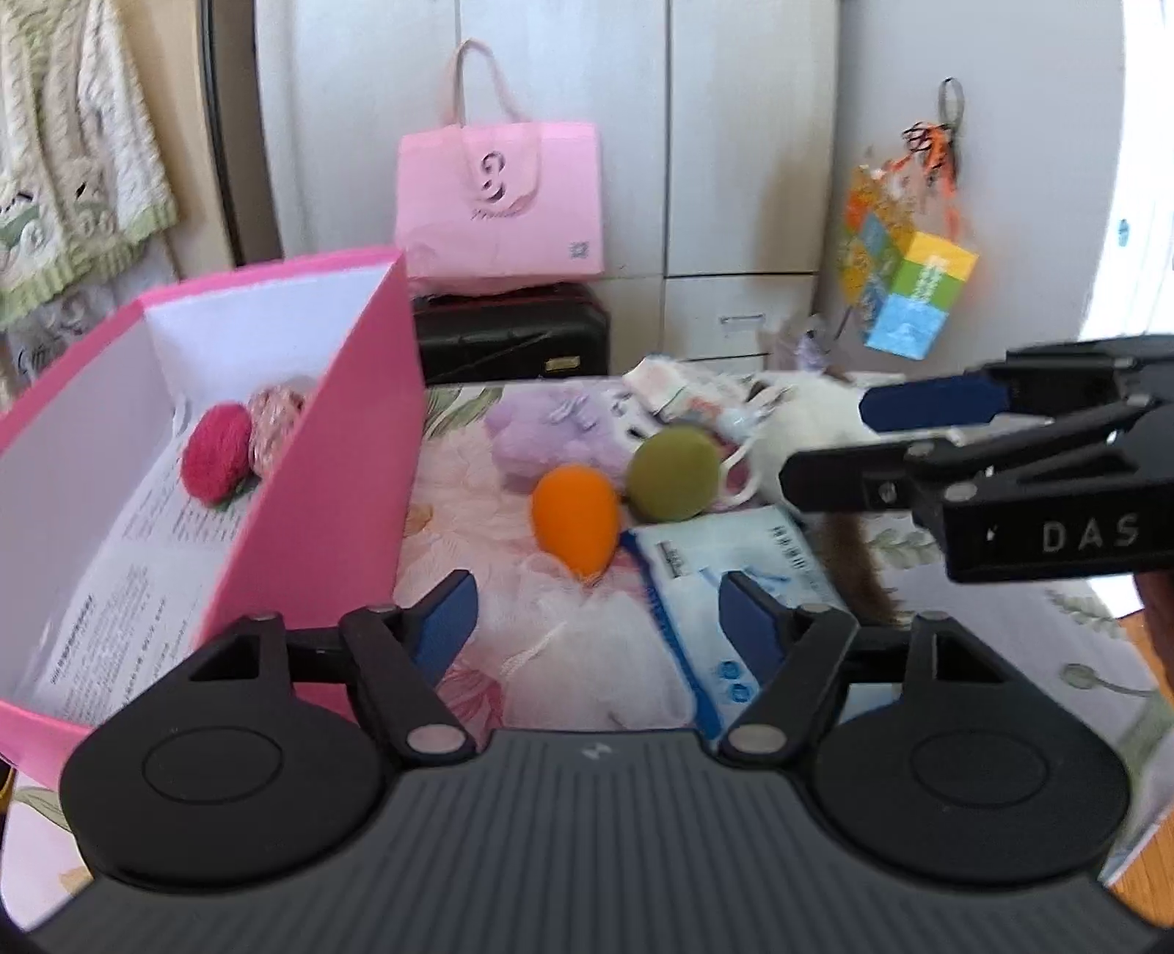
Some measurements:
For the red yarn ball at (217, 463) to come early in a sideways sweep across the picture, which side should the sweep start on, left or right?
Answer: left
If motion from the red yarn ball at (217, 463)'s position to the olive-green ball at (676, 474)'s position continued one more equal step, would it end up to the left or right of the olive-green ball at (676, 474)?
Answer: right
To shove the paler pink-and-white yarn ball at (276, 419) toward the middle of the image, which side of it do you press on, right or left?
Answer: left
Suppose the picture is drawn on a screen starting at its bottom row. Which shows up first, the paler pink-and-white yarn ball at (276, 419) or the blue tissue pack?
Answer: the blue tissue pack
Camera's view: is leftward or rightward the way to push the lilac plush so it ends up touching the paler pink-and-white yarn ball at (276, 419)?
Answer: leftward
